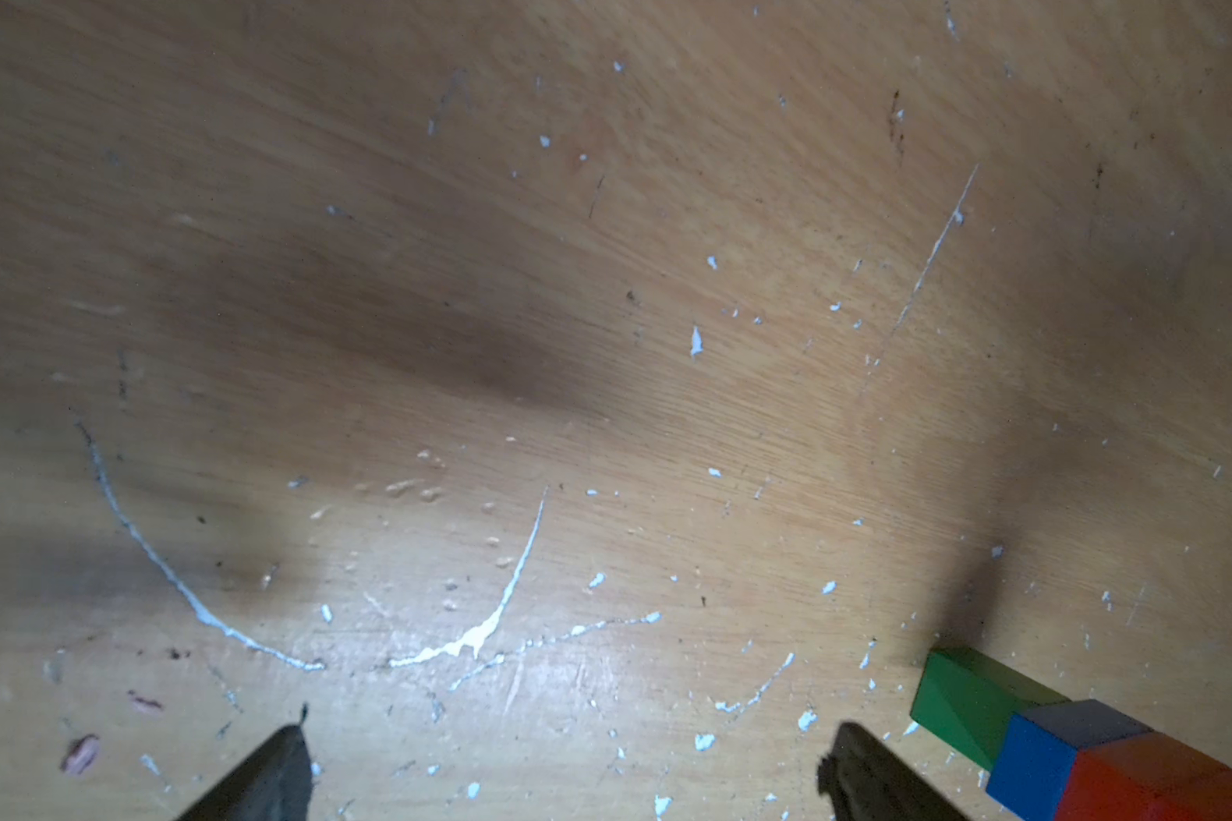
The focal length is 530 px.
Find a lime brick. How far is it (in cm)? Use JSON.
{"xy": [974, 691], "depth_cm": 21.4}
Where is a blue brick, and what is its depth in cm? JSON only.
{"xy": [1052, 730], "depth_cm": 18.4}
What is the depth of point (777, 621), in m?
0.19
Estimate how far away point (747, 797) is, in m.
0.20
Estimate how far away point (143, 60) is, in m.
0.09
